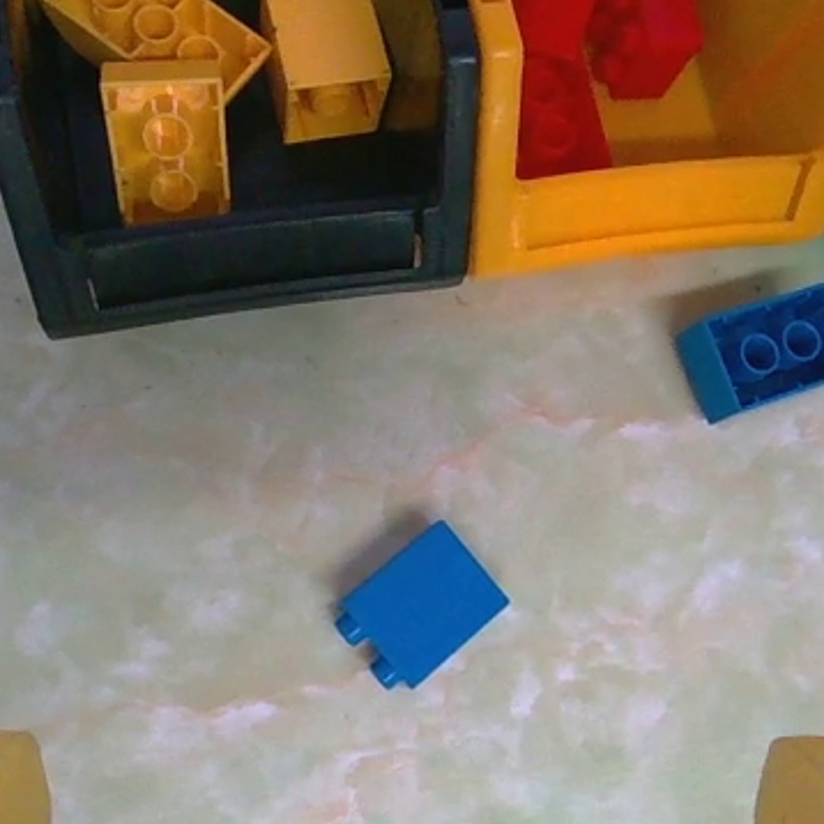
Q1. Does the blue lego at pixel (429, 597) appear to the left or to the right of the red lego at pixel (645, 37) in the frame?
A1. Left

Q2. In the camera view, which way is the orange bin at pixel (756, 107) from the blue lego at pixel (429, 597): left or right?
A2. Right

Q3. To reach the blue lego at pixel (429, 597) in this image, which way should the orange bin at pixel (756, 107) go vertically?
A3. Down

